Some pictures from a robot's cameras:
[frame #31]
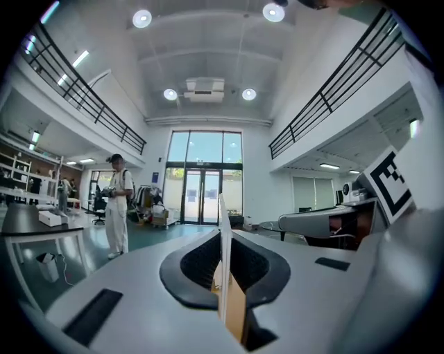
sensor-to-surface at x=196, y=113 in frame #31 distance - 4.08 metres
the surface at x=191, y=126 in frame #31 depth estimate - 4.22 metres
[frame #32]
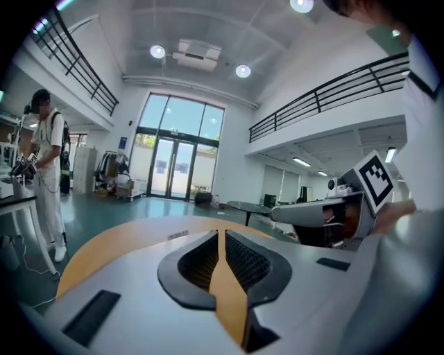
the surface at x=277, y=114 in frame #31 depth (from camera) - 3.52 metres
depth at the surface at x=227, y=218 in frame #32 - 2.88 metres
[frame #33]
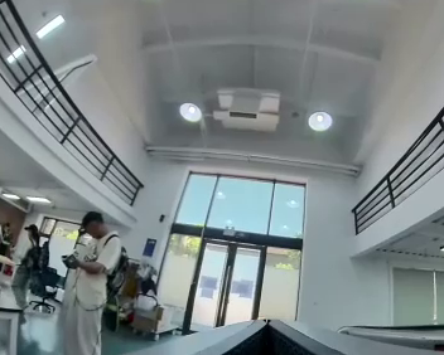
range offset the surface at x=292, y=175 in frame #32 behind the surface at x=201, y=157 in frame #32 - 1.20 metres
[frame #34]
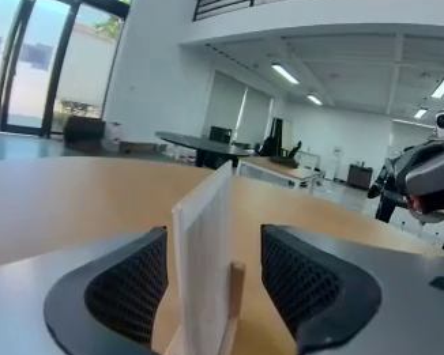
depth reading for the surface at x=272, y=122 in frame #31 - 3.88 metres
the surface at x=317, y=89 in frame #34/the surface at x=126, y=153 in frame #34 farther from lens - the surface at x=317, y=89 in frame #34
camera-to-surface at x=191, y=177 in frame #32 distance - 3.83 metres
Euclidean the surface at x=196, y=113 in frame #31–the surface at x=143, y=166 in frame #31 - 3.23 metres
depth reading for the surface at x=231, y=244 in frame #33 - 4.18 metres
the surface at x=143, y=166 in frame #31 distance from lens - 3.81 metres
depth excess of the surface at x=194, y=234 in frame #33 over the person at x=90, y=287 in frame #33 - 3.16 metres
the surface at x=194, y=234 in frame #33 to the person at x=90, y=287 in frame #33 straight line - 3.24 metres
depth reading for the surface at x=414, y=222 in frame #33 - 1.69 metres
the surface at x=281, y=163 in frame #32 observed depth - 4.80 metres
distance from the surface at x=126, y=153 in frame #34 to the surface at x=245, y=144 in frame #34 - 3.69 metres
